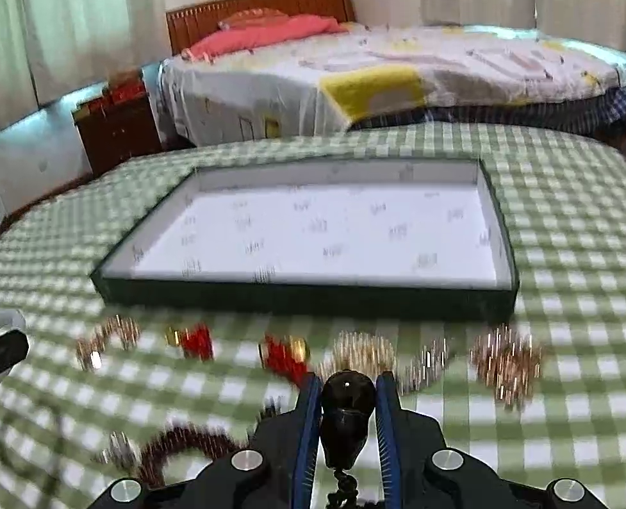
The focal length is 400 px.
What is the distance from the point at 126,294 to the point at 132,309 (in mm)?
15

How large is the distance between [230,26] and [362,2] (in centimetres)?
105.0

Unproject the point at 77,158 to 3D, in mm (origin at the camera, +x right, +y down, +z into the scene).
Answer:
(-1573, -665, 2246)

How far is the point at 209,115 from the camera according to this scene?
133.3 centimetres

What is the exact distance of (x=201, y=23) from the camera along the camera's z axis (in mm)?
2211

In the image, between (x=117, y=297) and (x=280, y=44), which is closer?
(x=117, y=297)

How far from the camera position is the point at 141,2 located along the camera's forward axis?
1.92 meters

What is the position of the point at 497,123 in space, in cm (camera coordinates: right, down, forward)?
(44.1, -32.9, 85.3)

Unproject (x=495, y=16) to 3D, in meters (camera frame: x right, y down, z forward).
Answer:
(0.859, -1.200, 1.542)

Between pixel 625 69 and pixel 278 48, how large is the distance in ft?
5.11

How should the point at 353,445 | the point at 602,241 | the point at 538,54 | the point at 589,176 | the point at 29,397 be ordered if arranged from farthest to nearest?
the point at 538,54
the point at 589,176
the point at 602,241
the point at 29,397
the point at 353,445

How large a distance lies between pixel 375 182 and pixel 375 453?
0.30 meters

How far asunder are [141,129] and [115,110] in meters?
0.20

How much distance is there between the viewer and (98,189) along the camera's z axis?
59.9 cm

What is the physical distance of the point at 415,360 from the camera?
22.3 cm

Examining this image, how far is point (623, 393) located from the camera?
0.549 feet

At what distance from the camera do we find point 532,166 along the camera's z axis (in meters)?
0.41

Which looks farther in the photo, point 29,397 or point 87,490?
point 29,397

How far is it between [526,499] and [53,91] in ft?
8.76

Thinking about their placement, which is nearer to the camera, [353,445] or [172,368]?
[353,445]

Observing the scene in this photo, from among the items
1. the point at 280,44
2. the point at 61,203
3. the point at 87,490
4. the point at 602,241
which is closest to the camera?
the point at 87,490

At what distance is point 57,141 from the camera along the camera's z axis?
2126 millimetres

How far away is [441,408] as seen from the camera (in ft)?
0.63
